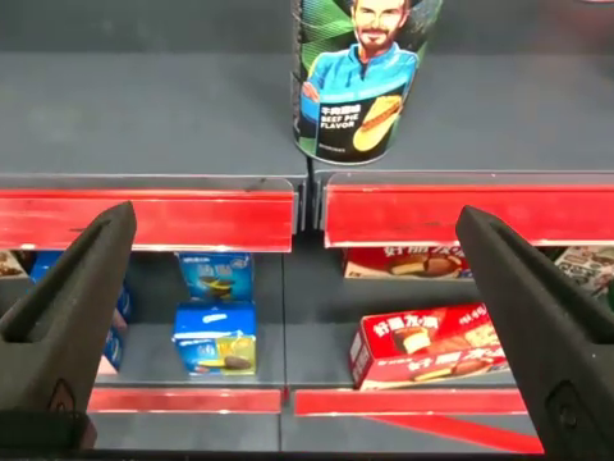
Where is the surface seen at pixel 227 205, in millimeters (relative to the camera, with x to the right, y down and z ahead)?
(-50, -15, 256)

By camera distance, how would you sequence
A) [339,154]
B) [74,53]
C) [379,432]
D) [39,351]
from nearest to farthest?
[39,351] < [339,154] < [74,53] < [379,432]

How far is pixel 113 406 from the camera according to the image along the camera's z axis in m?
0.534

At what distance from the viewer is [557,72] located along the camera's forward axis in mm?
343

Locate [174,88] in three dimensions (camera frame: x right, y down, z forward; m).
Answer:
(-0.098, -0.105, 0.301)

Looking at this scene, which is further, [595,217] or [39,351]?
[595,217]

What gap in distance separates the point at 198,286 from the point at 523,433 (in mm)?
706

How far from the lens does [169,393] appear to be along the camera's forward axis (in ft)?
1.763

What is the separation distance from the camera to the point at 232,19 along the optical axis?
1.213 feet

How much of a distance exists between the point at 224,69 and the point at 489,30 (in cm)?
23.6

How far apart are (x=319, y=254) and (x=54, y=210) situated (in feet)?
1.615

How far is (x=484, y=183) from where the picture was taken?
278mm

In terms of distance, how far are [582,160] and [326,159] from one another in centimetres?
16.5

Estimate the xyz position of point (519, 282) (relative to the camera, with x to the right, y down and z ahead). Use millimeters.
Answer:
(48, 12, 99)

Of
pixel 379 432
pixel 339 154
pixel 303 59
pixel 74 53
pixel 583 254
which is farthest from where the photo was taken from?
pixel 379 432

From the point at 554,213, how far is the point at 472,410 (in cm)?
42.9

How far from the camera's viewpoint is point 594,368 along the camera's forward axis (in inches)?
3.05

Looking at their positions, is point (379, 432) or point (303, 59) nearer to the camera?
point (303, 59)

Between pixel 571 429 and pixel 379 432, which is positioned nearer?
pixel 571 429

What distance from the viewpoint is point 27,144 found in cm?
25.4

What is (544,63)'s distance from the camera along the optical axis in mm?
349

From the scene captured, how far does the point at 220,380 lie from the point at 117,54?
0.411 meters

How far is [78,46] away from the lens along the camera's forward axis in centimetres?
32.6
